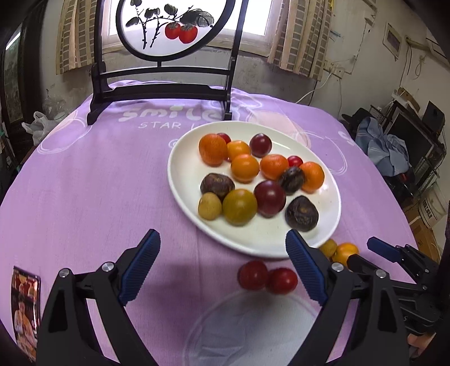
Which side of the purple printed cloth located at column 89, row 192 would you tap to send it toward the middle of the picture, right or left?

left

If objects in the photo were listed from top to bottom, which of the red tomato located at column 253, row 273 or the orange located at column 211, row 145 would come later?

the red tomato

